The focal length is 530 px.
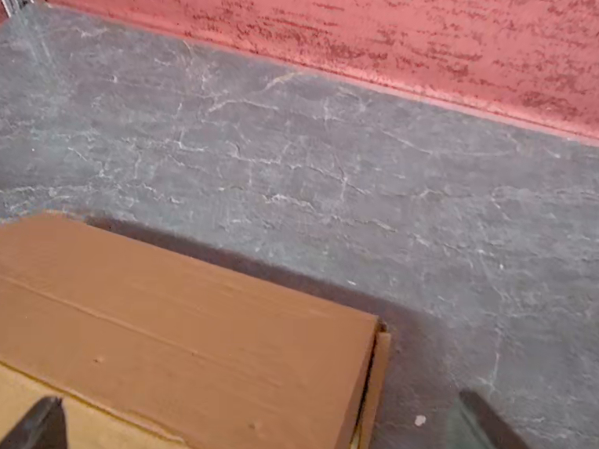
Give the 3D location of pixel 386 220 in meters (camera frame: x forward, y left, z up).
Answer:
(0.459, -0.071, 0.006)

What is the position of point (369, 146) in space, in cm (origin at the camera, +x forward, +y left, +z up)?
(50.9, -6.5, 7.3)

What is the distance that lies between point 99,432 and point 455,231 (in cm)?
32.3

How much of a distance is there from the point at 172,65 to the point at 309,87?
0.556 feet

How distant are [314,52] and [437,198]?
8.94 inches

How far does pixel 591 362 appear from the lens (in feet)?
1.269

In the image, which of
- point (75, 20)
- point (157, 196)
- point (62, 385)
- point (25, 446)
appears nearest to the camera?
point (25, 446)

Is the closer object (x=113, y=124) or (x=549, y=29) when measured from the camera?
(x=549, y=29)

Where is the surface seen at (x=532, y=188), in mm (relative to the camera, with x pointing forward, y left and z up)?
(471, -196, 33)

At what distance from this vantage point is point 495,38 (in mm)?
488

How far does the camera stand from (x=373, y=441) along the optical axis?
1.192ft

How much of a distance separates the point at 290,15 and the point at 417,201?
248mm

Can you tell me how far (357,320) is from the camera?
0.339m

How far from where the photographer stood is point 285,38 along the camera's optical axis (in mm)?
597

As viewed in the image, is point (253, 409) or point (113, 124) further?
point (113, 124)

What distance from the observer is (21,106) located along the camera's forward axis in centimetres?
56.9

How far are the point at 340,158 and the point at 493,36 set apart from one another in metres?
0.176

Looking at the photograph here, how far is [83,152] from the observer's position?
521 millimetres

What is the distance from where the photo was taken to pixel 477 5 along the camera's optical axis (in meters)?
0.470

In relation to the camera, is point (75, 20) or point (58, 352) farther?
point (75, 20)

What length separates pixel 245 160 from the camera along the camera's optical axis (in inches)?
19.92

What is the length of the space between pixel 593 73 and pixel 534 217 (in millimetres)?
138

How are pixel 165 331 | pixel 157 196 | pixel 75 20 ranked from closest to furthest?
pixel 165 331
pixel 157 196
pixel 75 20
